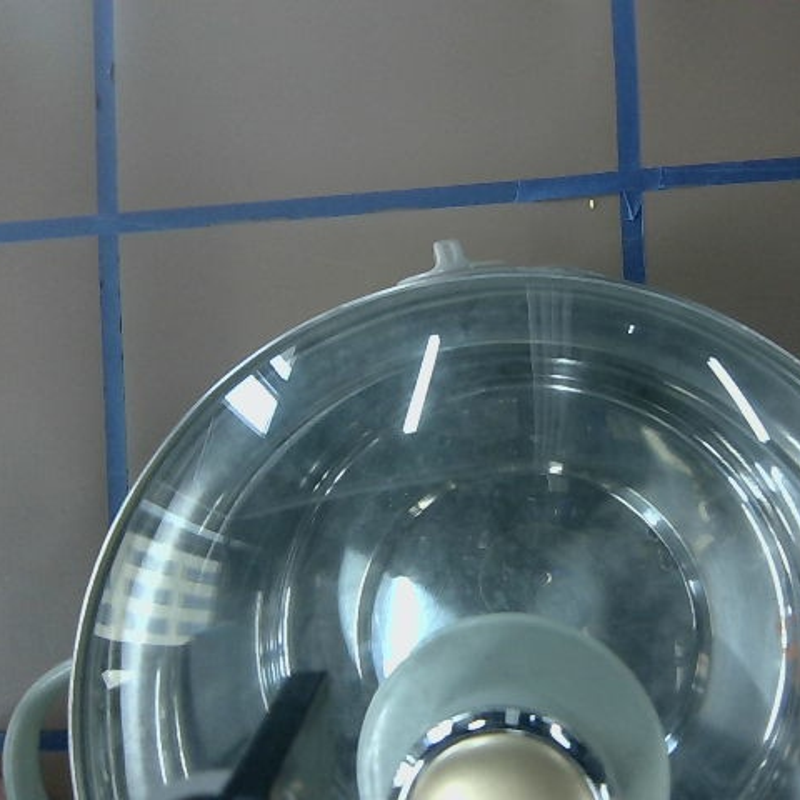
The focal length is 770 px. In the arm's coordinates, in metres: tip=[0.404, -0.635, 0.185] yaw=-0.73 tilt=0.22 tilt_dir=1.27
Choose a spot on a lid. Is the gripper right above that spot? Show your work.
Lid: pixel (489, 492)
Spot straight below the gripper: (561, 676)
Error right in the picture ≈ -0.028 m
Error up in the picture ≈ 0.038 m
Picture right, in the arm's axes = (cos(yaw), sin(yaw)) = (cos(-0.73), sin(-0.73)) = (0.745, -0.667)
Picture up, in the arm's axes = (-sin(yaw), cos(yaw)) = (0.667, 0.745)
Move = error right × picture right + error up × picture up = -0.028 × (0.745, -0.667) + 0.038 × (0.667, 0.745) = (0.004, 0.047) m
New position = tip + move = (0.404, -0.635) + (0.004, 0.047) = (0.408, -0.588) m
Distance to move = √(0.004² + 0.047²) = 0.047 m
Lined up (within 0.02 m)? 0.047 ≥ 0.02, so no
